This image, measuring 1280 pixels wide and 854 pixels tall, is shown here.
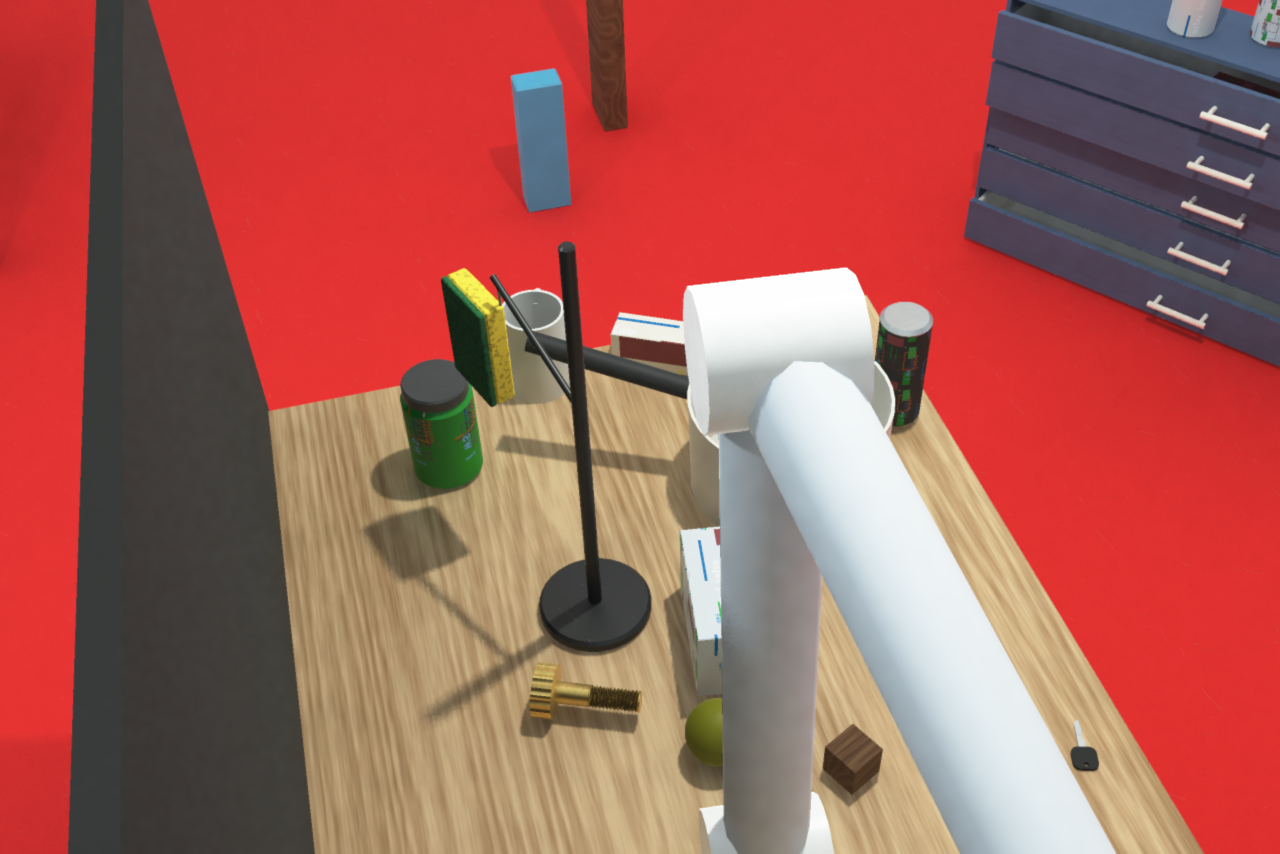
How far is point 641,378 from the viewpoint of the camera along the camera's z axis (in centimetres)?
137.8

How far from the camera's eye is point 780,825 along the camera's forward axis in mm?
963

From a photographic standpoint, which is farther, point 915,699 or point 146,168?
point 146,168

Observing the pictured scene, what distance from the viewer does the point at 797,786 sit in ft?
3.10

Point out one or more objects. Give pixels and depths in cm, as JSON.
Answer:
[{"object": "mug", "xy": [528, 365], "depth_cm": 148.9}, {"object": "sponge", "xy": [478, 337], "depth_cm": 120.8}]

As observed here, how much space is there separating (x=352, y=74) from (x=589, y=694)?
2373 millimetres

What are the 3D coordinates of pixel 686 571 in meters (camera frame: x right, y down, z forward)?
(0.041, 0.128, 1.247)

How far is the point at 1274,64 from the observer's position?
87.69 inches

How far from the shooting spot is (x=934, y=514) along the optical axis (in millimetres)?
1396

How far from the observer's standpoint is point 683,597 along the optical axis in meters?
1.31

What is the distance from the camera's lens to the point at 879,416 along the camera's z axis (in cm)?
140.6

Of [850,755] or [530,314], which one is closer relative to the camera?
[850,755]

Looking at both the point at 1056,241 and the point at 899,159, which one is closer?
the point at 1056,241

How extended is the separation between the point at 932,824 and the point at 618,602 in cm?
34.5

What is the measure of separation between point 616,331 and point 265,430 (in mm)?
388

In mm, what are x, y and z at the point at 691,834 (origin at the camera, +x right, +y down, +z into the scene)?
(42, 335, 1154)

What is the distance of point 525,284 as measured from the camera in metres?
2.68

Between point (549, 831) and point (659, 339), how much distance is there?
57.4 centimetres
